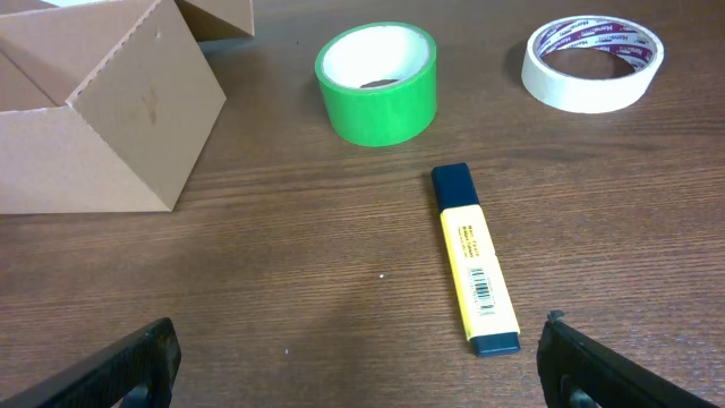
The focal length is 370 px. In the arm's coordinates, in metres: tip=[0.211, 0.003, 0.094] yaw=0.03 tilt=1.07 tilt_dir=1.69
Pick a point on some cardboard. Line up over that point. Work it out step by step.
Cardboard: pixel (111, 98)
Spot straight below the gripper: (394, 402)
Offset right in the image ~ -0.157 m
Offset up in the image ~ 0.156 m
Image right, in the arm's axes = (cos(yaw), sin(yaw)) = (cos(0.03), sin(0.03)) = (1.000, 0.030)
Image up, in the arm's axes = (-sin(yaw), cos(yaw)) = (-0.030, 1.000)
Move = offset right * image right + offset up * image up = -0.157 * (1.000, 0.030) + 0.156 * (-0.030, 1.000) = (-0.162, 0.151) m
Goal = tip + move = (0.211, 0.003) + (-0.162, 0.151) = (0.049, 0.154) m
Distance to move = sqrt((-0.162)**2 + 0.151**2) = 0.221 m
Already lined up (within 0.02 m)? 0.221 >= 0.02, so no
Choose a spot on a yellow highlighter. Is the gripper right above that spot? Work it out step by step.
Yellow highlighter: pixel (487, 307)
Spot straight below the gripper: (394, 402)
Offset right in the image ~ 0.051 m
Offset up in the image ~ 0.040 m
Image right, in the arm's axes = (cos(yaw), sin(yaw)) = (cos(0.03), sin(0.03)) = (1.000, 0.030)
Image up, in the arm's axes = (-sin(yaw), cos(yaw)) = (-0.030, 1.000)
Move = offset right * image right + offset up * image up = 0.051 * (1.000, 0.030) + 0.040 * (-0.030, 1.000) = (0.050, 0.042) m
Goal = tip + move = (0.211, 0.003) + (0.050, 0.042) = (0.261, 0.045) m
Distance to move = sqrt(0.050**2 + 0.042**2) = 0.065 m
Lined up (within 0.02 m)? 0.065 >= 0.02, so no
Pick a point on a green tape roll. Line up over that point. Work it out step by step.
Green tape roll: pixel (376, 62)
Spot straight below the gripper: (394, 402)
Offset right in the image ~ 0.001 m
Offset up in the image ~ 0.251 m
Image right, in the arm's axes = (cos(yaw), sin(yaw)) = (cos(0.03), sin(0.03)) = (1.000, 0.030)
Image up, in the arm's axes = (-sin(yaw), cos(yaw)) = (-0.030, 1.000)
Move = offset right * image right + offset up * image up = 0.001 * (1.000, 0.030) + 0.251 * (-0.030, 1.000) = (-0.007, 0.251) m
Goal = tip + move = (0.211, 0.003) + (-0.007, 0.251) = (0.204, 0.254) m
Distance to move = sqrt((-0.007)**2 + 0.251**2) = 0.251 m
Already lined up (within 0.02 m)? 0.251 >= 0.02, so no
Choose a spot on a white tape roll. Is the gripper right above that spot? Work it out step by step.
White tape roll: pixel (610, 34)
Spot straight below the gripper: (394, 402)
Offset right in the image ~ 0.189 m
Offset up in the image ~ 0.255 m
Image right, in the arm's axes = (cos(yaw), sin(yaw)) = (cos(0.03), sin(0.03)) = (1.000, 0.030)
Image up, in the arm's axes = (-sin(yaw), cos(yaw)) = (-0.030, 1.000)
Move = offset right * image right + offset up * image up = 0.189 * (1.000, 0.030) + 0.255 * (-0.030, 1.000) = (0.181, 0.261) m
Goal = tip + move = (0.211, 0.003) + (0.181, 0.261) = (0.392, 0.264) m
Distance to move = sqrt(0.181**2 + 0.261**2) = 0.318 m
Lined up (within 0.02 m)? 0.318 >= 0.02, so no
